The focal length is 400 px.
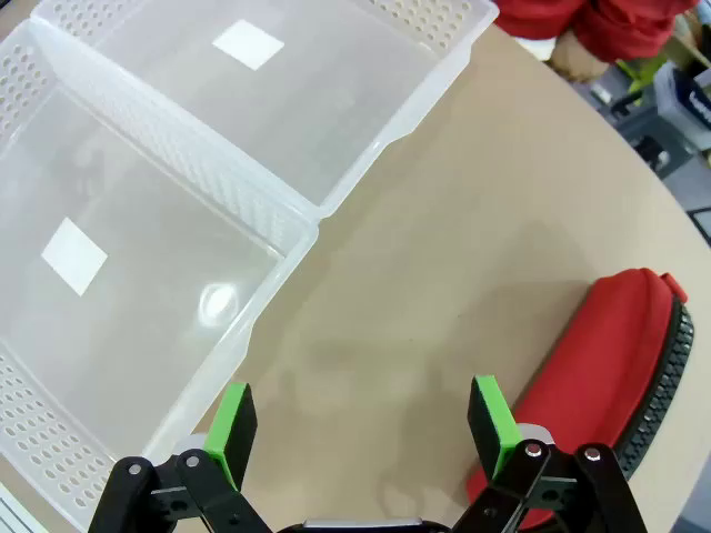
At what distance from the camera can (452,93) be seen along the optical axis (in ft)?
0.98

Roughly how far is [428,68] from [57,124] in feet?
1.00

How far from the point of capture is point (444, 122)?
0.966ft

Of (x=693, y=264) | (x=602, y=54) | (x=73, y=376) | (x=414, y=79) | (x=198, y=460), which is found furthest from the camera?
(x=602, y=54)

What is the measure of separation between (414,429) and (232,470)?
0.592ft

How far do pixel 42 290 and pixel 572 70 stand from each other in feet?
2.13

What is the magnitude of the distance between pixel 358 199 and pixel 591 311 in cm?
18.8

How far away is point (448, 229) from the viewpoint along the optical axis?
0.28m

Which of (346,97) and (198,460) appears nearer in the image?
(198,460)

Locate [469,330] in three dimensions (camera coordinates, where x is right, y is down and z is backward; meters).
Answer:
(0.079, 0.040, -0.273)

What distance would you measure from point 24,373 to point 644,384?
1.343ft

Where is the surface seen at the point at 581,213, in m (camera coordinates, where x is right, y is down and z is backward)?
(0.191, -0.050, -0.304)

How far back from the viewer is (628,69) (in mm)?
1497

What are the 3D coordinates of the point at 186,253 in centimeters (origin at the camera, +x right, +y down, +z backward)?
(-11.2, -1.2, -24.8)

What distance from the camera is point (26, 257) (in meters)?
0.23

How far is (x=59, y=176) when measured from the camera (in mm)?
238

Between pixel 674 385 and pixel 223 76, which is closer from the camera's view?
pixel 674 385

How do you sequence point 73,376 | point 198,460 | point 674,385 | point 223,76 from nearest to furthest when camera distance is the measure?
point 198,460 → point 674,385 → point 73,376 → point 223,76

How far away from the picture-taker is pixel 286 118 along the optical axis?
27.1cm

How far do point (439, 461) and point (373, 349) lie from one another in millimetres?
94

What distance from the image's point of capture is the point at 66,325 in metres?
0.23

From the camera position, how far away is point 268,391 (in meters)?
0.25

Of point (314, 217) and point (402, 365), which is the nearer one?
point (314, 217)
